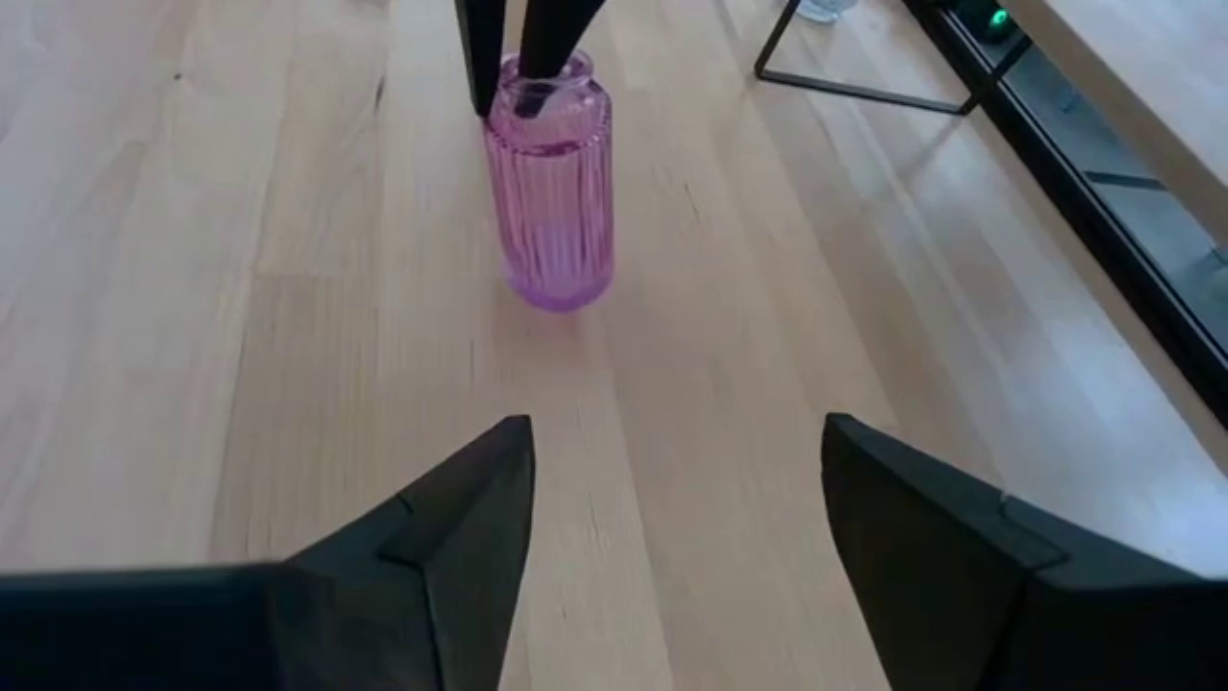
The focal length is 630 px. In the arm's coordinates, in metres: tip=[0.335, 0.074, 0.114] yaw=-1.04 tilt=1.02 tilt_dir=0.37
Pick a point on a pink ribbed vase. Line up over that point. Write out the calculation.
Pink ribbed vase: pixel (547, 123)
Going straight down, the gripper lands at: (551, 615)
Gap right in the image: about -0.026 m
Gap up in the image: about 0.124 m
Image right, in the arm's axes = (cos(yaw), sin(yaw)) = (cos(-1.04), sin(-1.04)) = (0.506, -0.862)
Image up, in the arm's axes = (-sin(yaw), cos(yaw)) = (0.862, 0.506)
Move = gap right * image right + gap up * image up = -0.026 * (0.506, -0.862) + 0.124 * (0.862, 0.506) = (0.094, 0.085) m
Target = tip + move = (0.335, 0.074) + (0.094, 0.085) = (0.429, 0.159) m
Distance to move = sqrt(0.094^2 + 0.085^2) = 0.127 m
Already lined up (within 0.02 m)? 0.127 >= 0.02, so no
